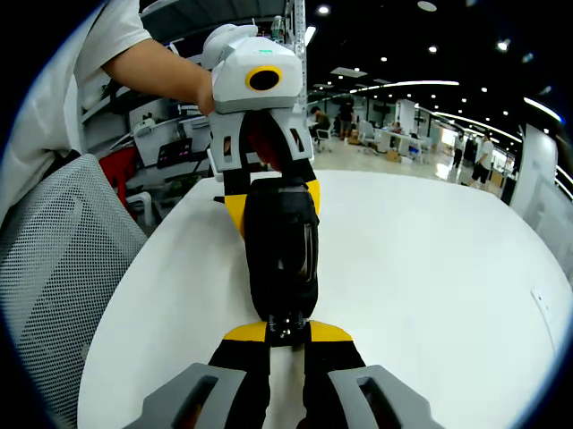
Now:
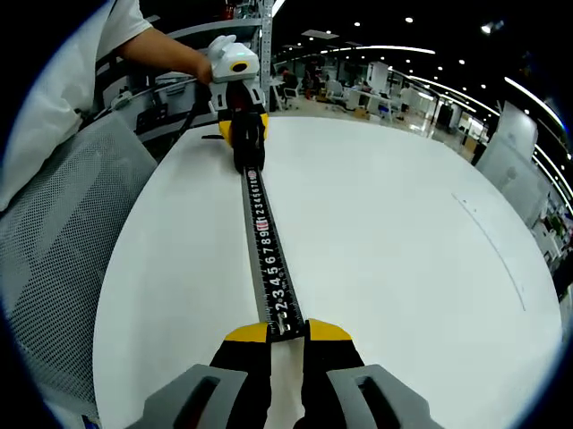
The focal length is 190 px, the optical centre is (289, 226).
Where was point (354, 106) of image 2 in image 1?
[385, 149]
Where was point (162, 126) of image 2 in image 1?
[184, 163]
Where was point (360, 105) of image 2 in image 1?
[391, 147]
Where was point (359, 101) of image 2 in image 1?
[390, 143]
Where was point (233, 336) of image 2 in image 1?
on the gripper
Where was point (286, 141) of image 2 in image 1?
[336, 220]
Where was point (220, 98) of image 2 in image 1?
[229, 145]
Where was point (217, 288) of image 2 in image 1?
out of view
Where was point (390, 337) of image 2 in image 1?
out of view
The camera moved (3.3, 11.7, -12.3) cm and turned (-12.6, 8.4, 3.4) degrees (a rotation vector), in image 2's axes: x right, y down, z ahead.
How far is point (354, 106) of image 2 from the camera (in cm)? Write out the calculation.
Same point in image 1: (385, 149)
Lens distortion: too large to triangulate
Estimated depth ≈ 374.7 cm
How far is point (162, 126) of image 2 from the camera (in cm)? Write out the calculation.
Same point in image 1: (184, 163)
Lens distortion: too large to triangulate
Estimated depth ≈ 88.4 cm
